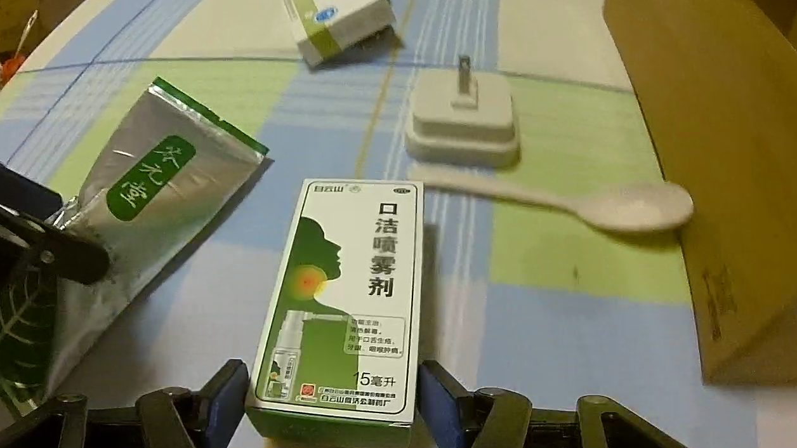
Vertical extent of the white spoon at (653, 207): 2.4 cm
